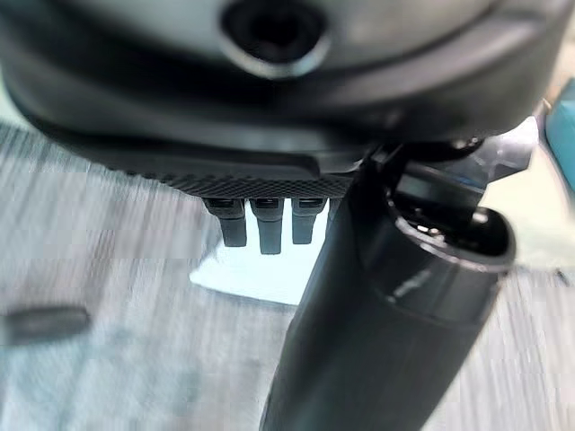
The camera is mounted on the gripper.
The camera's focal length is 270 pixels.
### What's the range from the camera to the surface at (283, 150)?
around 0.061 metres

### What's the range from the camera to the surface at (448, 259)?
around 0.055 metres

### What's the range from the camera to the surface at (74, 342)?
around 0.526 metres

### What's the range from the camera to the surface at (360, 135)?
around 0.057 metres

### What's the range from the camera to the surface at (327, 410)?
around 0.082 metres

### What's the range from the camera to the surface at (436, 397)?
around 0.071 metres

